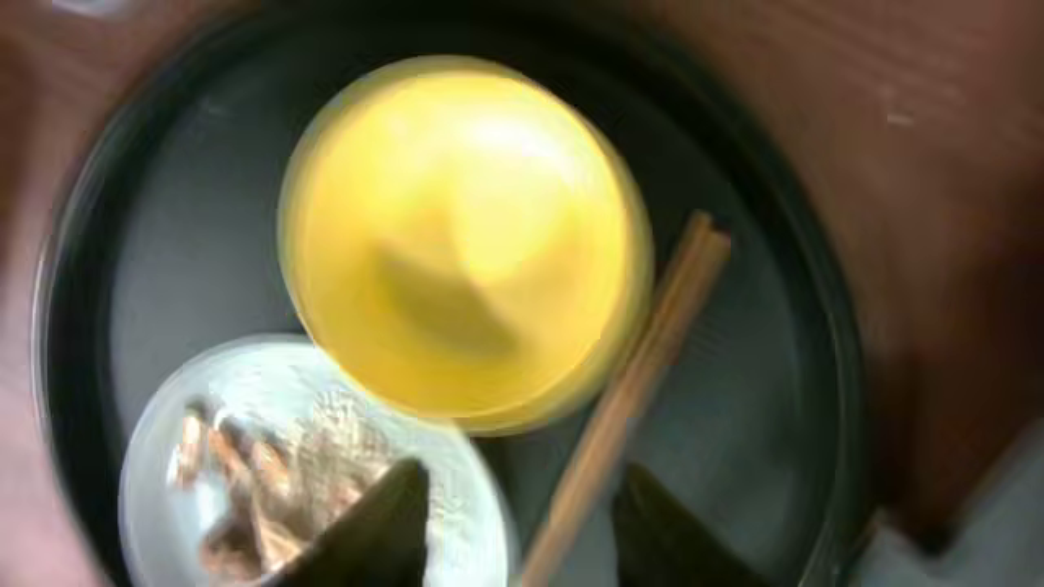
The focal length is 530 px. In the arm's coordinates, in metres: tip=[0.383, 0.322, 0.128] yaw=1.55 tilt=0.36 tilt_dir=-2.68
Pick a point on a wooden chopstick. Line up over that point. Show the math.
Wooden chopstick: pixel (628, 400)
Going straight down, the gripper lands at: (568, 347)
Error right in the picture: about 0.025 m
Error up in the picture: about -0.024 m
Picture right, in the arm's axes = (cos(yaw), sin(yaw)) = (cos(1.55), sin(1.55)) = (0.021, 1.000)
Picture up, in the arm's axes = (-sin(yaw), cos(yaw)) = (-1.000, 0.021)
Move = error right * picture right + error up * picture up = 0.025 * (0.021, 1.000) + (-0.024) * (-1.000, 0.021) = (0.025, 0.024) m
Target = tip + move = (0.383, 0.322) + (0.025, 0.024) = (0.408, 0.346) m
Length of the move = sqrt(0.025^2 + 0.024^2) = 0.035 m
Lined up already (within 0.02 m)? 0.035 >= 0.02, so no
